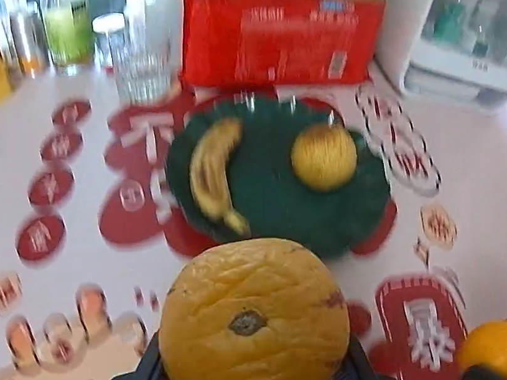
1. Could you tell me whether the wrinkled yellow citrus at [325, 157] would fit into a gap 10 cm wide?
yes
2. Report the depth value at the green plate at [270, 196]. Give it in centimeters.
38 cm
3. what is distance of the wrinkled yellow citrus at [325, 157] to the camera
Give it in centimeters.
36 cm
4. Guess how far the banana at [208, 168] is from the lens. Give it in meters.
0.35 m
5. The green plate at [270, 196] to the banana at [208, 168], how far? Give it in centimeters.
7 cm
